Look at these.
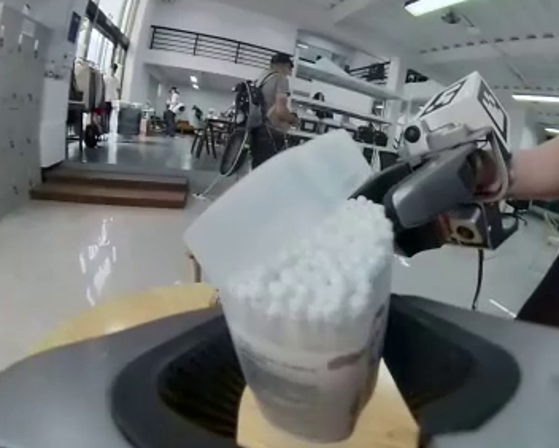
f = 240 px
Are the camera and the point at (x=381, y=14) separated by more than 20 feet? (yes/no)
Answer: no
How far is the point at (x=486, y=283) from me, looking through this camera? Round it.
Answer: 6 feet
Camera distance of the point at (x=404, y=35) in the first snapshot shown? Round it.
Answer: 9 feet
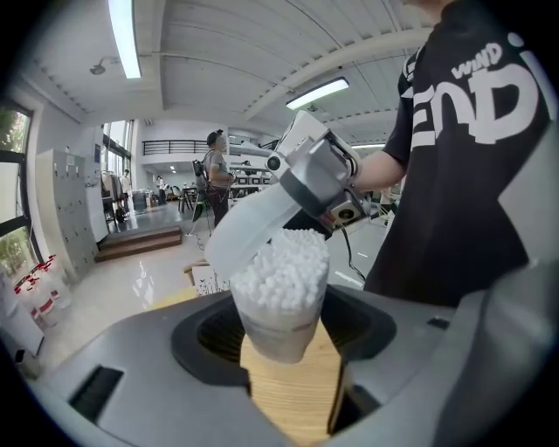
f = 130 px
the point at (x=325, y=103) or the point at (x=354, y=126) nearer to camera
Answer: the point at (x=325, y=103)
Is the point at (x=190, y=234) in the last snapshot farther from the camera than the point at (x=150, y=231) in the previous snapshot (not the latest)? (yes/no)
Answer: yes
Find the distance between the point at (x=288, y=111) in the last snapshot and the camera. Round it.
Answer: 9 feet
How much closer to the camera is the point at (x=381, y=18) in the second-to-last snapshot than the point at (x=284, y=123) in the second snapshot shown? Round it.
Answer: 3 feet
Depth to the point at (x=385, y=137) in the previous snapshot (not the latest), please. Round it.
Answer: 11 feet
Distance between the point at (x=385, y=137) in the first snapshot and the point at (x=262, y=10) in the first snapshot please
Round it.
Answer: 9 feet
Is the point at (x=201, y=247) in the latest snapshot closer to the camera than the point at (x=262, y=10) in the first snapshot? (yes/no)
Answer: yes
